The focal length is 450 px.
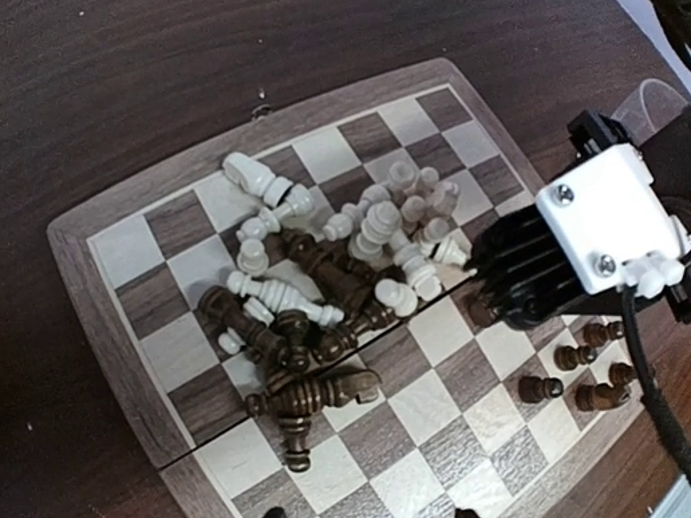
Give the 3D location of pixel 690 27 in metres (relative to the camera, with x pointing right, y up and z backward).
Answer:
(0.106, 0.076, -0.101)

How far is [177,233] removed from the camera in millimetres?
224

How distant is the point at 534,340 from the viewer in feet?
0.808

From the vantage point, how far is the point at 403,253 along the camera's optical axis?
0.220m

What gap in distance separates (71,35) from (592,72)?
0.472m

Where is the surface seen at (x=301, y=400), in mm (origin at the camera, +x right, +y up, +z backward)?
(-20, -63, -193)

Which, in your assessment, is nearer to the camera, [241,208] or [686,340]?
[241,208]

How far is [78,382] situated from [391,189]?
20.0cm

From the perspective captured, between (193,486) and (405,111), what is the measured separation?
248mm

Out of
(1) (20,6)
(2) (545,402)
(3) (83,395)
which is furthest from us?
(1) (20,6)

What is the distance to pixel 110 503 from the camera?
0.194 meters

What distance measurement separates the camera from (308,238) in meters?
0.223

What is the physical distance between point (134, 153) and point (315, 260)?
5.65 inches

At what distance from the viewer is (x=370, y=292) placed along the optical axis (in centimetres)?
21.1

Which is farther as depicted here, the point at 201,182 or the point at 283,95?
the point at 283,95

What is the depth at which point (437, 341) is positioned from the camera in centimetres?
23.3

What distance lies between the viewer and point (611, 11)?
451 mm

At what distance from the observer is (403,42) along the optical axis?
33.6 centimetres

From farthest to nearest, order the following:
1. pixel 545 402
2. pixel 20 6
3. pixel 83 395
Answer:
pixel 20 6
pixel 545 402
pixel 83 395

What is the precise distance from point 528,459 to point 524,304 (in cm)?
14.6

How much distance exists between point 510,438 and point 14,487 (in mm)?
283

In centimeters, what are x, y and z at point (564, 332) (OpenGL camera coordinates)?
(13.5, -4.4, -25.3)

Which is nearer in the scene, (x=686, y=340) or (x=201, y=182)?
(x=201, y=182)
